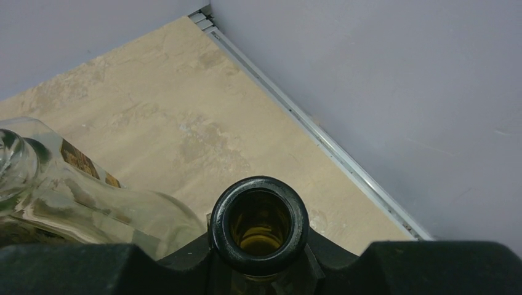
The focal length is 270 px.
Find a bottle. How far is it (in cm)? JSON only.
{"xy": [258, 221], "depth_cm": 11.2}
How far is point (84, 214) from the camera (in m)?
0.138
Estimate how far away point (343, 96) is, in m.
0.401
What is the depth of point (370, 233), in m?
0.373
